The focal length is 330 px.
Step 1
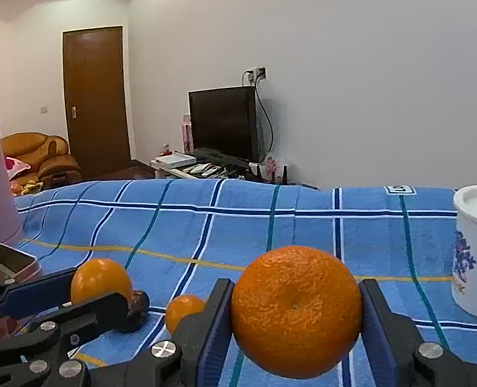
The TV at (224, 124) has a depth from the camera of 2.05 m.
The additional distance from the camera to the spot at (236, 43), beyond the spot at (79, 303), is 1.87 m.
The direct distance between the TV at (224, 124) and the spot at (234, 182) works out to 1.68 m.
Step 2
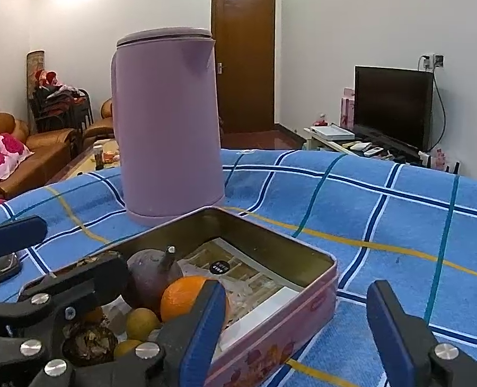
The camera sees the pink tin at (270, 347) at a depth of 0.17 m.
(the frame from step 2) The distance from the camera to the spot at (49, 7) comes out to 3.41 m.
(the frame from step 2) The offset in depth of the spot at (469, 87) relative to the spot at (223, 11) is -2.63 m.
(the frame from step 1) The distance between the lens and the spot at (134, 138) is 4.31 m.
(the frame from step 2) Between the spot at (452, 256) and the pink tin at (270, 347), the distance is 0.20 m.
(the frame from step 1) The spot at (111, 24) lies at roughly 3.89 m from the camera.
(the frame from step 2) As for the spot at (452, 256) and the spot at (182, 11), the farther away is the spot at (182, 11).
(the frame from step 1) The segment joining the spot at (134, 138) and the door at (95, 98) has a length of 0.80 m.
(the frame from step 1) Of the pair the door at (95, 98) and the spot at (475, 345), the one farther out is the door at (95, 98).
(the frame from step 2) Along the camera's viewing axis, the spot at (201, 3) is 3.80 m out.
